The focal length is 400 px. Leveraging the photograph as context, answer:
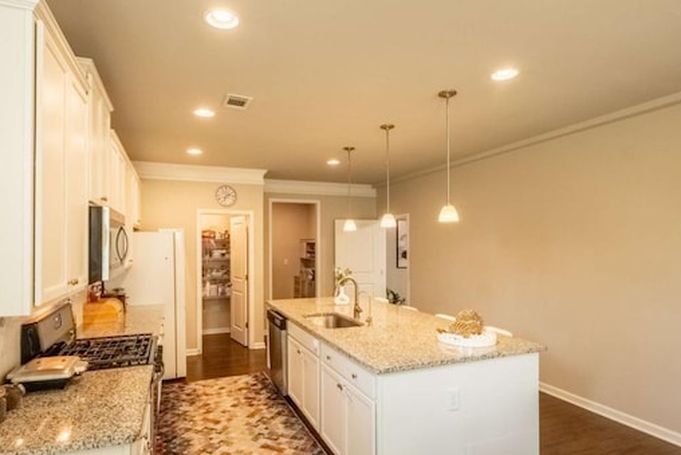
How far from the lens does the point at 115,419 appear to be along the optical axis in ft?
4.74

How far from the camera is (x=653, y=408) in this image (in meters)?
3.06

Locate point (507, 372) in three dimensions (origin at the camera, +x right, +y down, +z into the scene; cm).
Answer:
(100, 87, 236)

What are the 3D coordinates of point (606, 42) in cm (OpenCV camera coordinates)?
(144, -100, 221)

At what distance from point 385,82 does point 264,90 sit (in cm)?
85

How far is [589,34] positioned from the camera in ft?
6.99

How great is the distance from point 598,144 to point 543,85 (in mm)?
1168

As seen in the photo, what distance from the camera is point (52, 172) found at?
55.6 inches

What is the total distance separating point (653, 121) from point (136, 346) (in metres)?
4.11

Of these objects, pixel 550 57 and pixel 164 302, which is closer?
pixel 550 57

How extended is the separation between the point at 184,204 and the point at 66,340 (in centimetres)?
326

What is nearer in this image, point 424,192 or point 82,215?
point 82,215

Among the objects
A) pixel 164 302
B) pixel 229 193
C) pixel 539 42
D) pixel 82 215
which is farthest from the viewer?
pixel 229 193

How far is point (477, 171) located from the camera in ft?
16.1

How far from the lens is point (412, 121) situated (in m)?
3.58

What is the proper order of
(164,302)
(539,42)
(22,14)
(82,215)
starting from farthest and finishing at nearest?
(164,302) > (539,42) > (82,215) > (22,14)

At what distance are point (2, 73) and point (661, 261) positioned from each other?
4.02 metres

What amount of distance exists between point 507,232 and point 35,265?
4280mm

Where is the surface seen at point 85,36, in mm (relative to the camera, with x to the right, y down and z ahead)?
(-1345, -998, 2114)

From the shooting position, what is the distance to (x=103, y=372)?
1.96 metres

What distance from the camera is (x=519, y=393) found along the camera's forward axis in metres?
2.39

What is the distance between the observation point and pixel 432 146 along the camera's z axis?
4.50m

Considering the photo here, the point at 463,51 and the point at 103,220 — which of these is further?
the point at 463,51
